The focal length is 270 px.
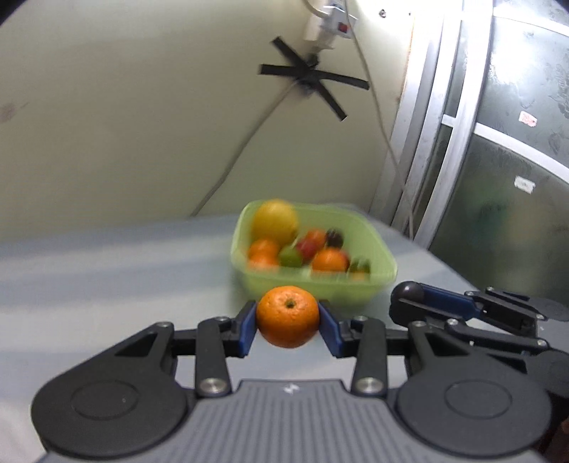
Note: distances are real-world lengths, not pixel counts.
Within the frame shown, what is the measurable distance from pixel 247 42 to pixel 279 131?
0.166 meters

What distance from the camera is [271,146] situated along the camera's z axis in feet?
1.426

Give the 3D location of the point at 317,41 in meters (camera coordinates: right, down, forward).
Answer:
(0.041, -0.320, 0.325)

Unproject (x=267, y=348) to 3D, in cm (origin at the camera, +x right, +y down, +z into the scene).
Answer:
(-2.1, 9.2, 22.2)

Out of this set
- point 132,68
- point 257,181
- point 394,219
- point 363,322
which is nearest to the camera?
point 363,322

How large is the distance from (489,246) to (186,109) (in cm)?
57.9

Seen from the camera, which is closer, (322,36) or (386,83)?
(322,36)

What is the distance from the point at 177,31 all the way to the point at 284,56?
0.579ft

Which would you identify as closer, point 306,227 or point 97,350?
point 97,350

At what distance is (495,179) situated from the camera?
369 mm

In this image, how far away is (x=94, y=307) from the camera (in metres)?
0.213

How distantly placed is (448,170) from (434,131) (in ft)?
0.370

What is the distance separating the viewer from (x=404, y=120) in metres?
0.506

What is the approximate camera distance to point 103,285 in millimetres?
243

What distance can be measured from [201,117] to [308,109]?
18.9 cm

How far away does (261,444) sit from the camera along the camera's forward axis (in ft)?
0.128

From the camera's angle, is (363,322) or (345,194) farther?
(345,194)

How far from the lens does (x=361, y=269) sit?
28.7cm

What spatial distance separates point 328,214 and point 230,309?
20.4 cm

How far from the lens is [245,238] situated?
316mm

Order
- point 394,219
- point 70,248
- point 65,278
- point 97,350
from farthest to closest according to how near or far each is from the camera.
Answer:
point 394,219
point 70,248
point 65,278
point 97,350

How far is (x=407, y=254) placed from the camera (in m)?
0.416

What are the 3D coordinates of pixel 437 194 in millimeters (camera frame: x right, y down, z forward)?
(299, -102, 476)
